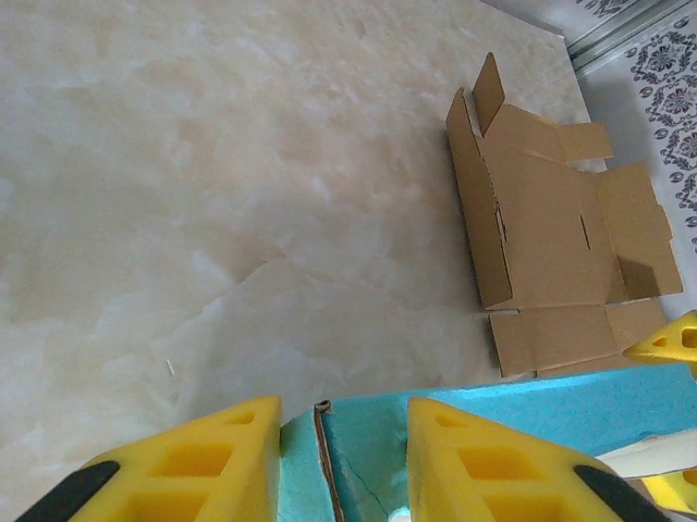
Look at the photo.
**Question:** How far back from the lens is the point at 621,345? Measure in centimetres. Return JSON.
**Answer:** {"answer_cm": 41.8}

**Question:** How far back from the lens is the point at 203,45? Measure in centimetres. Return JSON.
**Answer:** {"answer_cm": 23.4}

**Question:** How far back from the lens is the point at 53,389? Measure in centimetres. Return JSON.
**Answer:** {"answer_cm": 15.9}

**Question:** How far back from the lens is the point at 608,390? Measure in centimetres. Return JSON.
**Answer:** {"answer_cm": 14.6}

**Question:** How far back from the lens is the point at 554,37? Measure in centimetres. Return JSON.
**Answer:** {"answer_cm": 53.6}

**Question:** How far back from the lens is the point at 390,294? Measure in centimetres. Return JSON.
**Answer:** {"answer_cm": 26.7}

